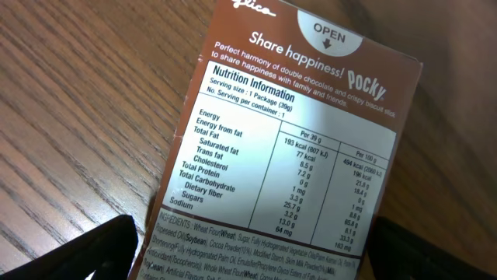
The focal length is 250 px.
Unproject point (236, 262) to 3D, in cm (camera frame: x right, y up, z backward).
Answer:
(-0.5, -4.0, -8.4)

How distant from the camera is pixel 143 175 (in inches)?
4.30

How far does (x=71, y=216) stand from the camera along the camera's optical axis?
0.11 metres

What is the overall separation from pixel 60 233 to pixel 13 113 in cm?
5.4

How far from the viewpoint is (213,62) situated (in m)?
0.08

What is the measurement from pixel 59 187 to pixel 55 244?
0.02 meters

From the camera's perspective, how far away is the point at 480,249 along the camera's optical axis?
11.9cm

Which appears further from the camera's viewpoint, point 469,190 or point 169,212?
point 469,190

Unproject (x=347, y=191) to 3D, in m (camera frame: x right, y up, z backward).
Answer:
(0.034, -0.018, -0.088)

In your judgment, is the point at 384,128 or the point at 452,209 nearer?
the point at 384,128

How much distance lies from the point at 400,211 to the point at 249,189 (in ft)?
0.26

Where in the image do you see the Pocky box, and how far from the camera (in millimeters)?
(311,133), 86 millimeters

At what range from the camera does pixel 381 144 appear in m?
0.09

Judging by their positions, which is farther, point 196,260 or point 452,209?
point 452,209

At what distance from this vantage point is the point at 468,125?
0.399 ft

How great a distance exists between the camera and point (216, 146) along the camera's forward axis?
0.273ft

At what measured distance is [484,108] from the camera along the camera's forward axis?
12.3cm

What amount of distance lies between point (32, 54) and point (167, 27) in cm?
5.9
